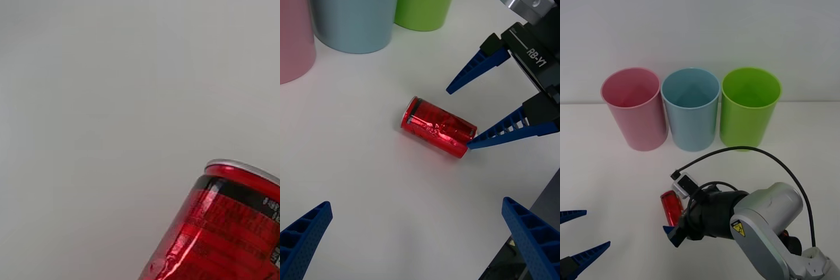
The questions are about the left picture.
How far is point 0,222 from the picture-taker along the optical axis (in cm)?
23.1

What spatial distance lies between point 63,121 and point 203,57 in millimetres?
83

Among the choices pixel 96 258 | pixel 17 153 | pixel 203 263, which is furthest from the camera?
pixel 17 153

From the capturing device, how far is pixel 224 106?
23.0cm

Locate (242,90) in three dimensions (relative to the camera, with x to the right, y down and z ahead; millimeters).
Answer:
(52, -25, 231)

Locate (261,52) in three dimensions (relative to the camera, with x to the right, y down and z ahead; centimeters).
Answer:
(6.4, -4.5, 23.9)

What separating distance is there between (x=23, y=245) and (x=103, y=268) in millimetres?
45

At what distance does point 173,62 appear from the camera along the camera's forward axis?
0.25m

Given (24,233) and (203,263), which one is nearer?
(203,263)

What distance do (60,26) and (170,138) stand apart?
0.348 feet

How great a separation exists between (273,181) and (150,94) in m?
0.11

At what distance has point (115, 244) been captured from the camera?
20.9 centimetres

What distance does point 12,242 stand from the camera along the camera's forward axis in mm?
224

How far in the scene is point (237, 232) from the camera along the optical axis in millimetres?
146

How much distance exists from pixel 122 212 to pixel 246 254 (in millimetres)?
85

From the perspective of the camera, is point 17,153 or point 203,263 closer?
point 203,263

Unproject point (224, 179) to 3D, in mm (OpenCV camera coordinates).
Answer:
(30, 14, 158)

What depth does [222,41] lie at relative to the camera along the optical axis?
0.25 m

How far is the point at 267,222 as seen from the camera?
5.78 inches

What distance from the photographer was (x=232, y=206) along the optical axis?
0.15 m

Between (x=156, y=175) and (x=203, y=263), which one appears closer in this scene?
(x=203, y=263)

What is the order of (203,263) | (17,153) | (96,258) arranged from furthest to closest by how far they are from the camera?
(17,153) > (96,258) > (203,263)

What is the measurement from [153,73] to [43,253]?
112 millimetres
